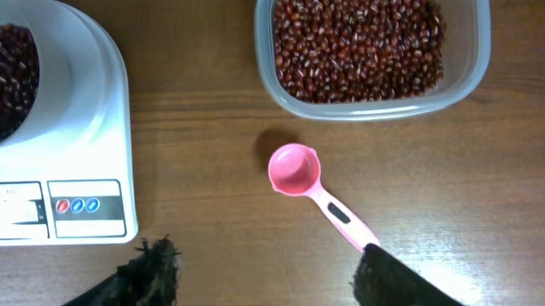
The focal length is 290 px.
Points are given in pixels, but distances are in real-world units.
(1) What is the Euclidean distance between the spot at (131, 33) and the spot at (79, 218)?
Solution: 182 millimeters
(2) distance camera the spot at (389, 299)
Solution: 74 millimeters
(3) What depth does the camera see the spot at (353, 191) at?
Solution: 279 millimeters
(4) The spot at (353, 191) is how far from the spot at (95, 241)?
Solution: 248 millimeters
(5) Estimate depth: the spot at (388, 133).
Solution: 277 millimeters
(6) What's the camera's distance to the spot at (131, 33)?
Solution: 277 millimeters
